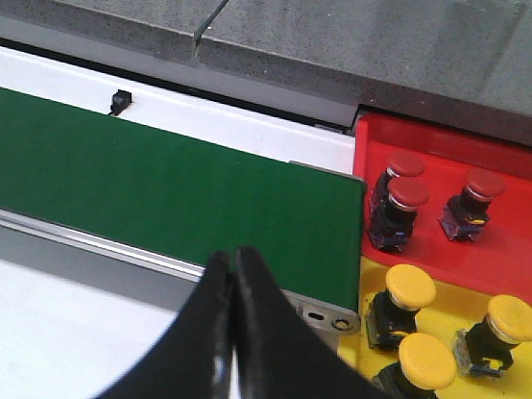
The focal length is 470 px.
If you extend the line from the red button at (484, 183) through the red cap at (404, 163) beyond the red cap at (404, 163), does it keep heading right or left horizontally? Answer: Left.
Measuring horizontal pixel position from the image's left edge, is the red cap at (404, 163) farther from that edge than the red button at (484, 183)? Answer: No.
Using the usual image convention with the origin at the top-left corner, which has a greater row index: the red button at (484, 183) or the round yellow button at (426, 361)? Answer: The round yellow button.
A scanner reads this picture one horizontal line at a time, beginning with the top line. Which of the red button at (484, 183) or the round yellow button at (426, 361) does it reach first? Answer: The red button.
